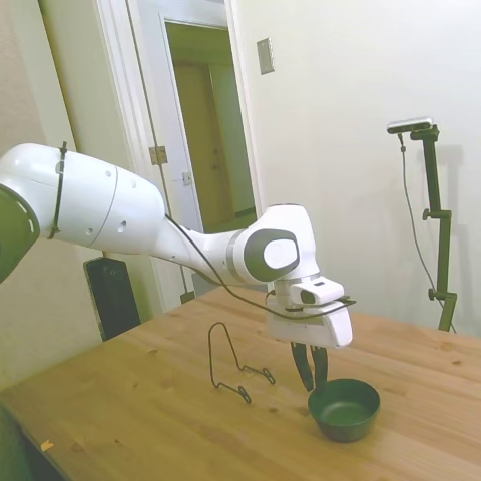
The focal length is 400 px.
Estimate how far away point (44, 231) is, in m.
0.44
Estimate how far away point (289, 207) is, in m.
0.69
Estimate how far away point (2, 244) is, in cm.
36.1
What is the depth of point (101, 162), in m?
0.48
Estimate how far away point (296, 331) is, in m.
0.73
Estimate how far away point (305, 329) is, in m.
0.71
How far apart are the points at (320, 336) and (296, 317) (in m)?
0.07
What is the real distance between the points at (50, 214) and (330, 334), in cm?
44.2
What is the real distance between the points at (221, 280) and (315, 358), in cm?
21.8
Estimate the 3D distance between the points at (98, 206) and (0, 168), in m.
0.10
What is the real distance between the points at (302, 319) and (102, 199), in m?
0.40
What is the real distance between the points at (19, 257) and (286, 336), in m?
0.48
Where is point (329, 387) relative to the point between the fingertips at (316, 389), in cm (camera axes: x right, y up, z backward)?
2.2, 1.1, 1.9
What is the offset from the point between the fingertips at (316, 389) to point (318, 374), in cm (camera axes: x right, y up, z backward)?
0.1, 3.7, 2.8
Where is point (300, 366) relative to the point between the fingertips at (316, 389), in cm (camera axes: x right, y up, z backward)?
-3.0, 4.0, -0.9
